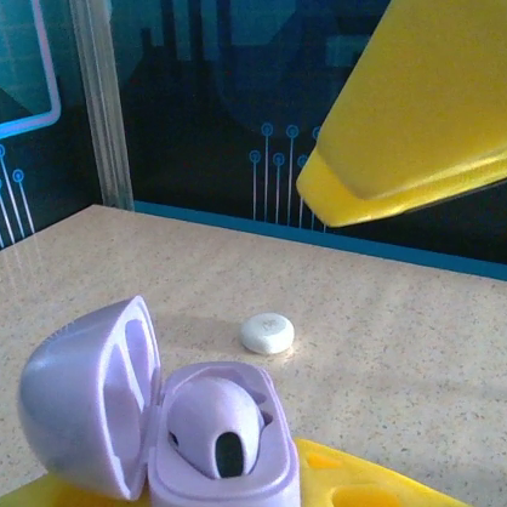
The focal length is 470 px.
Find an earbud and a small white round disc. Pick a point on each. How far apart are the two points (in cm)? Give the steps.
Earbud: at (215, 419), depth ≈ 6.0 cm
Small white round disc: at (266, 332), depth ≈ 42.7 cm
Difference across the image ≈ 4.6 cm
Depth difference = 42.7 − 6.0 = 36.7 cm
Total distance = √(difference across the image² + depth difference²) = √(4.6² + 36.7²) = 37.0 cm
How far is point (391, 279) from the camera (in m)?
0.536
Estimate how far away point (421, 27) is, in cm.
6.6
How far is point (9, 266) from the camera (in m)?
0.606
